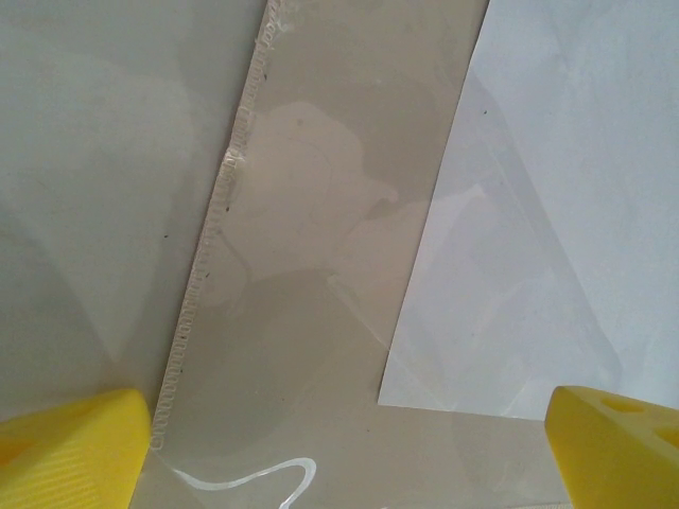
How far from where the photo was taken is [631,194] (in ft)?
0.566

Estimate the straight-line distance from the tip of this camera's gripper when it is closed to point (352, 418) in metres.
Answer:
0.032

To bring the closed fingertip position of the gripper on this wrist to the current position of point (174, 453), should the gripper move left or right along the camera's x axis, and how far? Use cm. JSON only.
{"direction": "left", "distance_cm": 4.2}

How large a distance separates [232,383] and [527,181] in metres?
0.115

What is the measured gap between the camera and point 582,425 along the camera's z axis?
8.1cm

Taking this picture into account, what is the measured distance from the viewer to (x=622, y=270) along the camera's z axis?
6.92 inches

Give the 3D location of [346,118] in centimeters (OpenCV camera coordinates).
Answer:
(0.2, -3.6, 11.0)

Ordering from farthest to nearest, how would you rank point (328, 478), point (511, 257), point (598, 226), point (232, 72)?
point (598, 226) > point (511, 257) > point (328, 478) > point (232, 72)

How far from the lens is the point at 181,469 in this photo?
101 millimetres

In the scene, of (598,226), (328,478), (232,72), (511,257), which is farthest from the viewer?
(598,226)

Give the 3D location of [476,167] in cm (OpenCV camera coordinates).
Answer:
(4.4, -2.8, 13.3)

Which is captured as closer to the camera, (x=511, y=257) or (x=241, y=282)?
(x=241, y=282)

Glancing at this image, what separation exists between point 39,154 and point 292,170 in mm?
53

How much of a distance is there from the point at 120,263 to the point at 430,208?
0.085m

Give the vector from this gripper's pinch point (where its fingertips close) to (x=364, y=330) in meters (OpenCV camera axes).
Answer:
(0.005, -0.013, 0.027)

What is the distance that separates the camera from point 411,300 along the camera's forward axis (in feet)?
0.416

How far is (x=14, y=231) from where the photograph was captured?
81 millimetres

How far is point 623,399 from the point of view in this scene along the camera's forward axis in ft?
0.271

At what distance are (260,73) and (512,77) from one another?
8.5cm

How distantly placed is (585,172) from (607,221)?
0.083 feet

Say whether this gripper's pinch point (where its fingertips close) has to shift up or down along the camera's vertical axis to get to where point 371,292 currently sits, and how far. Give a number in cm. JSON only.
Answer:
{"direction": "up", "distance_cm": 2.4}

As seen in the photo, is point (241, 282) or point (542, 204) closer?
point (241, 282)

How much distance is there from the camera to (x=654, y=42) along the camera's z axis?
0.167 m

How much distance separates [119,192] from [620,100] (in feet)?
0.588

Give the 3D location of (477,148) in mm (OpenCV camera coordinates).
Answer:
(44, -33, 132)

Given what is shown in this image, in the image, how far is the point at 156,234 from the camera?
9.3 centimetres
